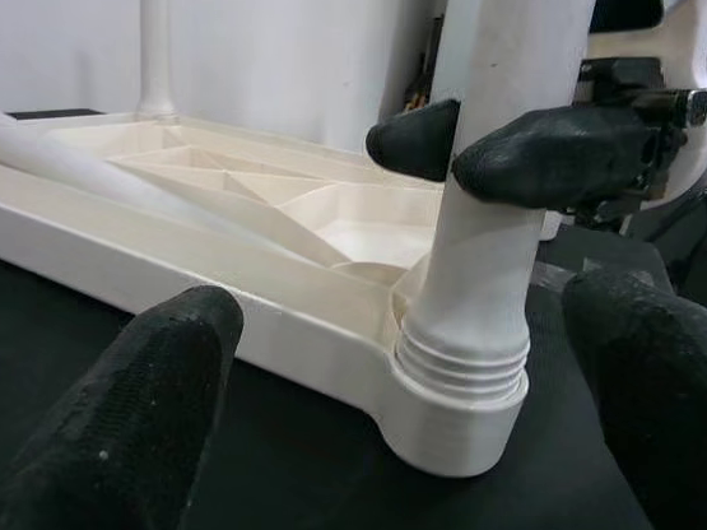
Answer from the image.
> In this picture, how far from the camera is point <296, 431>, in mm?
220 millimetres.
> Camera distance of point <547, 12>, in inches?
5.5 inches.
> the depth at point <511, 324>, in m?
0.181 metres.
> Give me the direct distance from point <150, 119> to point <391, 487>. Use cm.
47.4 centimetres.
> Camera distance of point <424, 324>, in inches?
7.2 inches.
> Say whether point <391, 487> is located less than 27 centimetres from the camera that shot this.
Yep.
